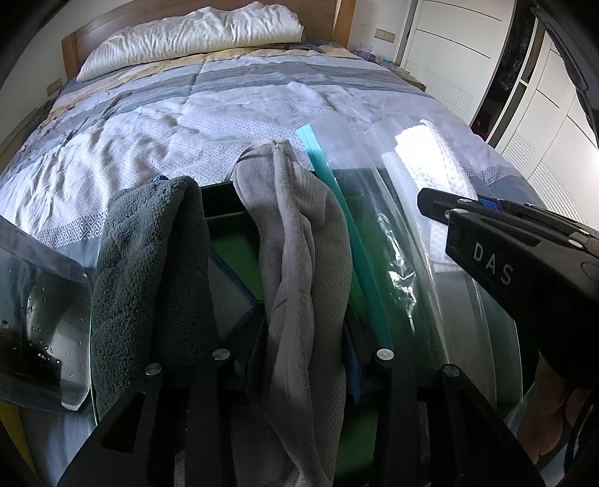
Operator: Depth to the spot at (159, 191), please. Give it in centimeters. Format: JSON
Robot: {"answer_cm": 10}
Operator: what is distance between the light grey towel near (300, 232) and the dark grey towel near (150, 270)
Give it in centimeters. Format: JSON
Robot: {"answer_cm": 7}
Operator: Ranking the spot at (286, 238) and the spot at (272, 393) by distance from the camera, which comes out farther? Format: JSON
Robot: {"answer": "spot at (286, 238)"}
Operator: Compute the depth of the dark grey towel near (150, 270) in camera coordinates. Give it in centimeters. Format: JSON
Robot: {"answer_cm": 8}
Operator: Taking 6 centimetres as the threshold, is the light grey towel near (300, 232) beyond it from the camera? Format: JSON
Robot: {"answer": true}
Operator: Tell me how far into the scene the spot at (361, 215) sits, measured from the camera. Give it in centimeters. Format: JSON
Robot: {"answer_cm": 15}
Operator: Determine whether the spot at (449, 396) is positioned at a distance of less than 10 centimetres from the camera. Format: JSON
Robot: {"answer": true}
